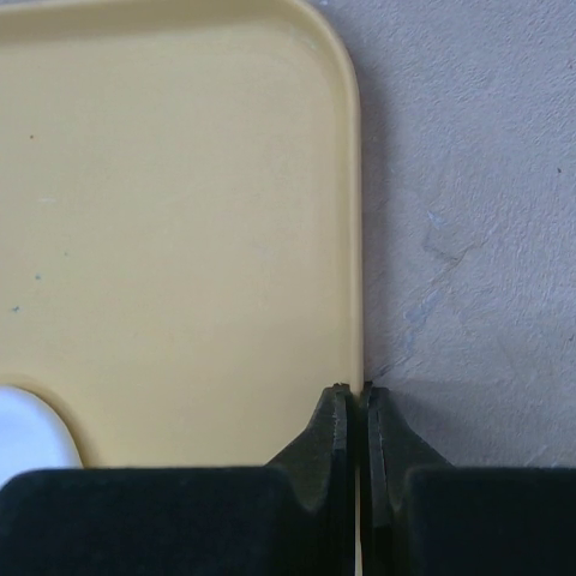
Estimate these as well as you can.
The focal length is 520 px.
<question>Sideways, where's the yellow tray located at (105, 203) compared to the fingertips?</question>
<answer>80 mm left or so.</answer>
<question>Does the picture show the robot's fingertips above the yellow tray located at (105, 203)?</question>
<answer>No.</answer>
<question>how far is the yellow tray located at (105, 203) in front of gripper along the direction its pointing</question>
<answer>I'd say 49 mm.</answer>
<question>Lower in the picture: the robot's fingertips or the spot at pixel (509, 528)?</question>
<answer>The spot at pixel (509, 528) is lower in the picture.</answer>
